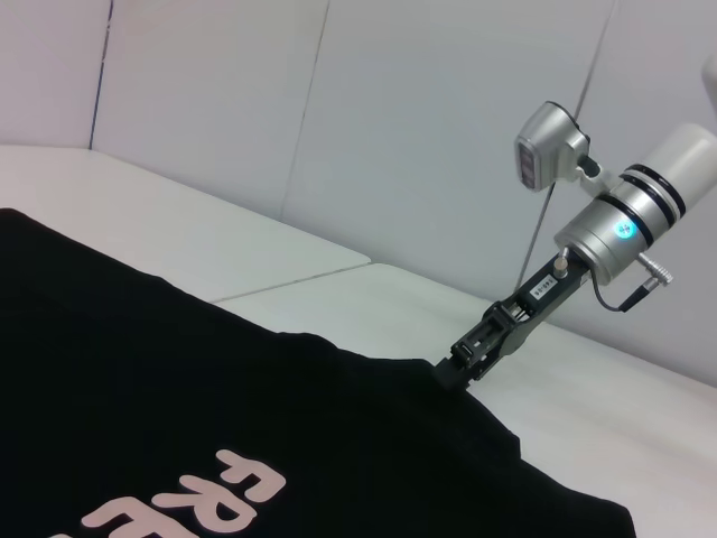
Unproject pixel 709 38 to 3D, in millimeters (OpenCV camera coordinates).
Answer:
(390, -254, 747)

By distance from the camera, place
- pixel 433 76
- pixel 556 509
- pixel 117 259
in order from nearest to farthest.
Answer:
pixel 556 509 < pixel 117 259 < pixel 433 76

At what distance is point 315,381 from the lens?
1.682 ft

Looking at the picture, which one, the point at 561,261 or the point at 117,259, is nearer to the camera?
the point at 561,261

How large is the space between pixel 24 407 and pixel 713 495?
1.581 ft

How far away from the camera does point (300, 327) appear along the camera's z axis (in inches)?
24.59

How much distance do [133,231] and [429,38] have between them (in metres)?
0.435

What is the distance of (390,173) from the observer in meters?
0.919

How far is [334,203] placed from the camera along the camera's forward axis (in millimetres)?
959

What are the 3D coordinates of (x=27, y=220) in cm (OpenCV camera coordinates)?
(-33.1, -5.3, 70.5)

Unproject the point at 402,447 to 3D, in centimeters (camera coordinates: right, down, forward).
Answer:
(3.4, 11.6, 45.2)

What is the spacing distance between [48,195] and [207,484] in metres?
0.563

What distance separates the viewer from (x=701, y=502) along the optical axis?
50.0 centimetres

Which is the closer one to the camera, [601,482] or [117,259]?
[601,482]

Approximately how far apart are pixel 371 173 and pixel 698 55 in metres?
0.407

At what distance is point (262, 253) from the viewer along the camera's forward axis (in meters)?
0.824

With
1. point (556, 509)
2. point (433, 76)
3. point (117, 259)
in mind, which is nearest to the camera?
point (556, 509)

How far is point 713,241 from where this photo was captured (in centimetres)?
78.0

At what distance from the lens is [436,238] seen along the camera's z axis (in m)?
0.909

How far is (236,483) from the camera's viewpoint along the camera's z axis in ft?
1.231

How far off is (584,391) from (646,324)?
0.702 feet

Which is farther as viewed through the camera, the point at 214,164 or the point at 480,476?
the point at 214,164

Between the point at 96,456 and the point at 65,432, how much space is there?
28 mm
